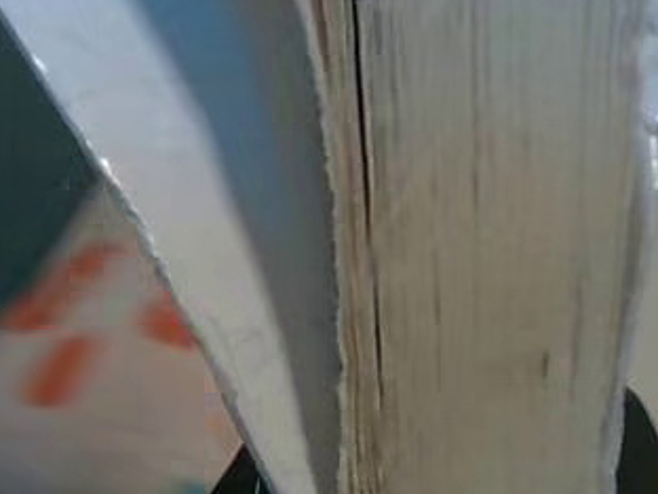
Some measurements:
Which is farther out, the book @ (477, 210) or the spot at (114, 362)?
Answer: spot at (114, 362)
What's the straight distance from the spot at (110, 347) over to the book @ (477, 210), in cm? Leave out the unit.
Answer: 50
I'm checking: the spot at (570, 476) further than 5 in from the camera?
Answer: no
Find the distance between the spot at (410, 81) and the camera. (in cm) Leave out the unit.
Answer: 6
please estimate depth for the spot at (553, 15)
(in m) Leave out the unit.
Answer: 0.06
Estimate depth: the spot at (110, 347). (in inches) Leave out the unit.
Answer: 21
